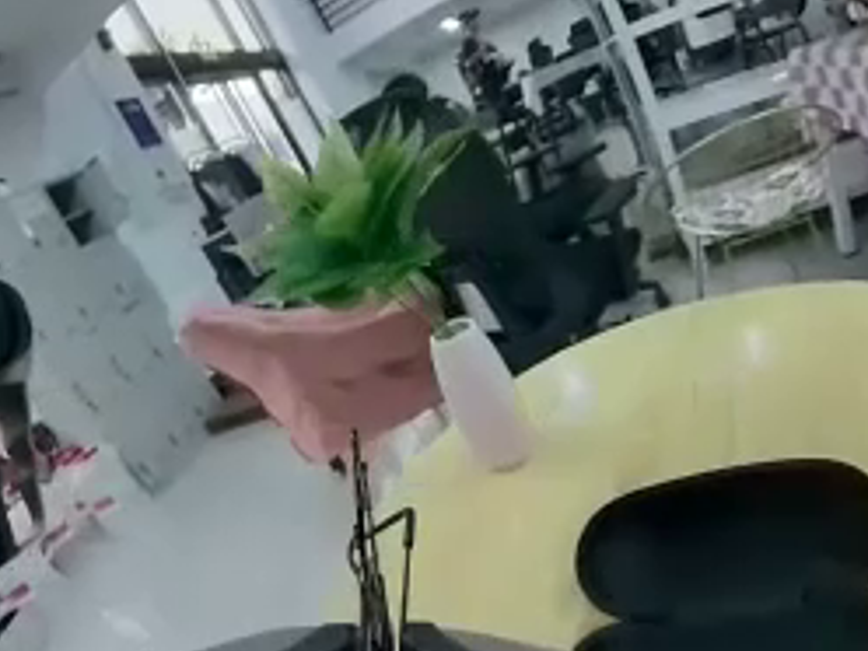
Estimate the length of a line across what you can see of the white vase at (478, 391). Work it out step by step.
True size ≈ 12.9 cm
Endpoints: (454, 318), (504, 468)
Size in pixels = √((504 − 454)² + (468 − 318)²) = 158 px
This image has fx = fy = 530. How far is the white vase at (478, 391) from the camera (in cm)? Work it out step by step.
Depth = focal length × true size ÷ size in pixels = 530 × 12.9 ÷ 158 = 43.3 cm
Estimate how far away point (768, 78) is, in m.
1.509
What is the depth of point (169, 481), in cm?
291.3
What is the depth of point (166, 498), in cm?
274.3
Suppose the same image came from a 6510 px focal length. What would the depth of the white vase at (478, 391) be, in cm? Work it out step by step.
Depth = focal length × true size ÷ size in pixels = 6510 × 12.9 ÷ 158 = 531.5 cm
